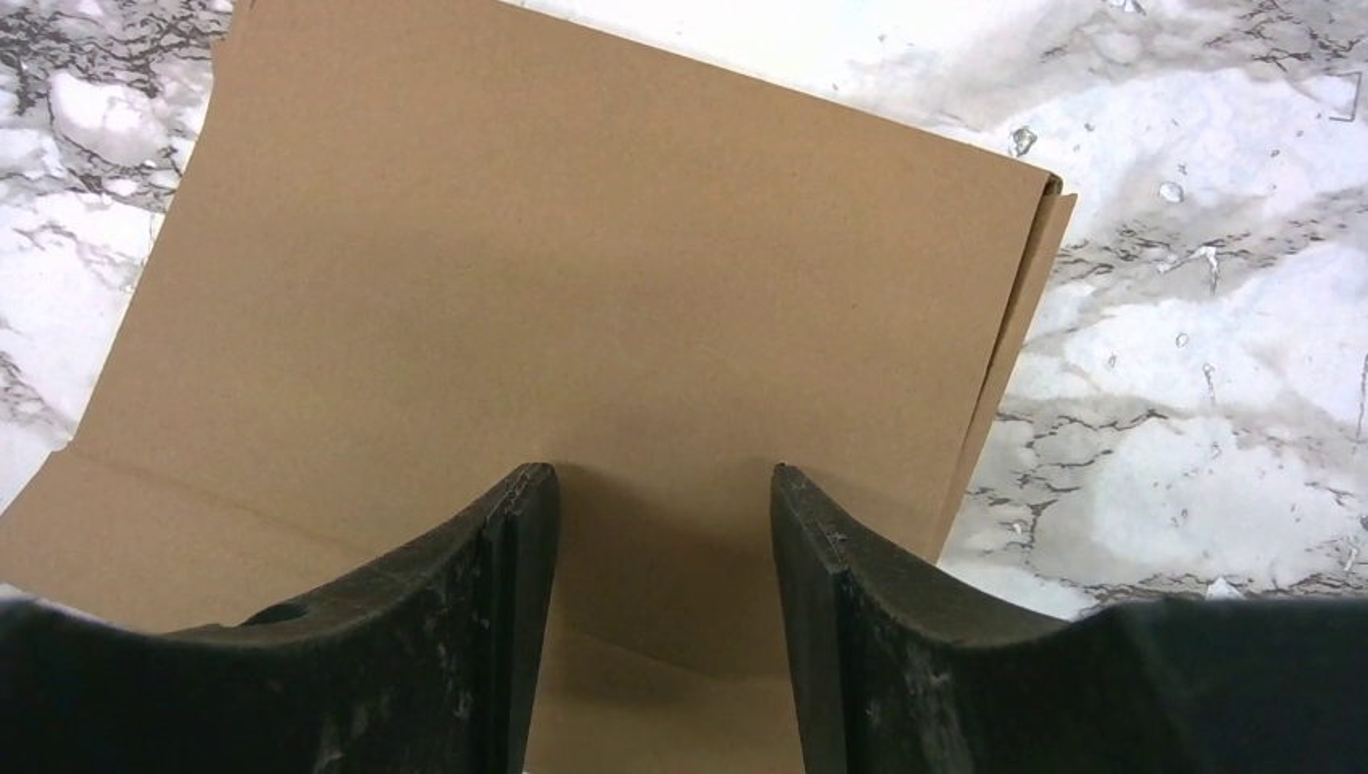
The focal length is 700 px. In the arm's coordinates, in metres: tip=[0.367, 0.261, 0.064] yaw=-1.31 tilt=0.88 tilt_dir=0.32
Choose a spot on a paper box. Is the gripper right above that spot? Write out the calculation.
Paper box: pixel (539, 245)
Spot straight below the gripper: (666, 477)
Gap right in the image ≈ -0.029 m
Gap up in the image ≈ 0.052 m
Image right, in the arm's axes = (cos(yaw), sin(yaw)) = (cos(-1.31), sin(-1.31)) = (0.258, -0.966)
Image up, in the arm's axes = (-sin(yaw), cos(yaw)) = (0.966, 0.258)
Move = gap right * image right + gap up * image up = -0.029 * (0.258, -0.966) + 0.052 * (0.966, 0.258) = (0.043, 0.041) m
Goal = tip + move = (0.367, 0.261) + (0.043, 0.041) = (0.410, 0.302) m
Distance to move = sqrt(0.043^2 + 0.041^2) = 0.059 m
Lined up (within 0.02 m)? 0.059 >= 0.02, so no
